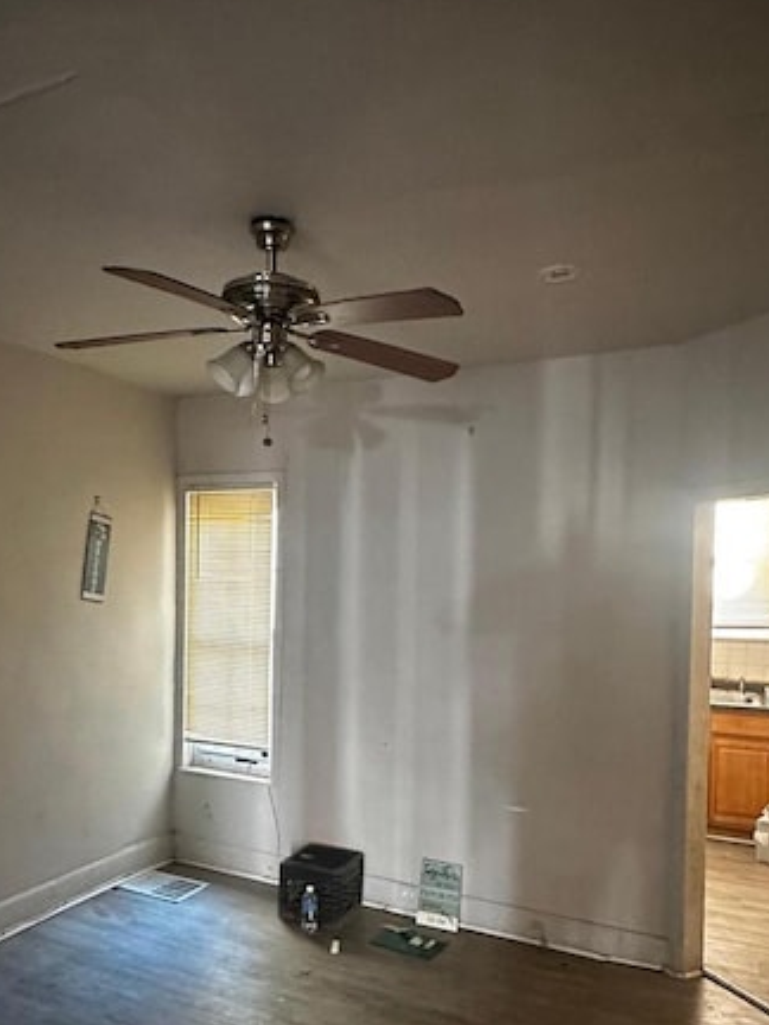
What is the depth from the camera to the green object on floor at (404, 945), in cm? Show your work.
Edges: (374, 934), (445, 950)
Actual size across the view ≈ 34.1 cm
Apparent size = √((445 − 374)² + (950 − 934)²) = 73 px
Focal length ≈ 820 px
Depth = focal length × actual size / apparent size = 820 × 34.1 / 73 = 383.0 cm
